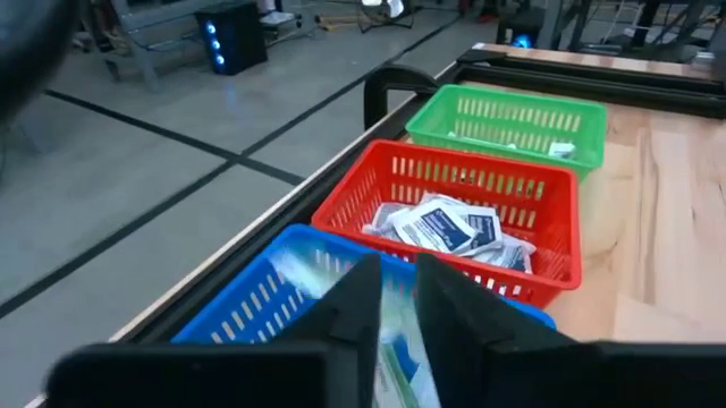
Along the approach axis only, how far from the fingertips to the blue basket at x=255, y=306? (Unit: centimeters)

Something like 8.0 centimeters.

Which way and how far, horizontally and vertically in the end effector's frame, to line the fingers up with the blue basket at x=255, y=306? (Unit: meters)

Move the gripper 0.073 meters to the left and 0.069 meters down.

